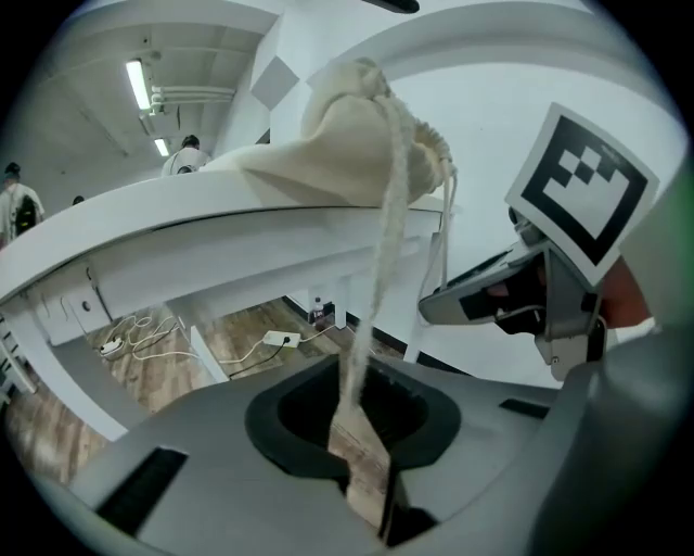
[request] How far into the scene is the spot at pixel 216,153, counting from the camera? Reply in plain English.
[reply] It's roughly 296.1 cm from the lens.
[request] How far into the scene is the spot at pixel 475,248, counting from the camera? Reply in plain English.
[reply] It's roughly 49.5 cm from the lens.
[request] How far into the scene is the spot at pixel 424,351, counting from the camera? Reply in plain English.
[reply] It's roughly 79.1 cm from the lens.
[request] How far into the scene is the spot at pixel 470,241, counting from the camera? Reply in plain English.
[reply] It's roughly 50.4 cm from the lens.
[request] How far into the scene is the spot at pixel 462,353, counting from the camera? Reply in plain English.
[reply] It's roughly 64.5 cm from the lens.
[request] How far into the scene is the spot at pixel 216,324, counting from the camera? Reply in plain English.
[reply] It's roughly 110.8 cm from the lens.
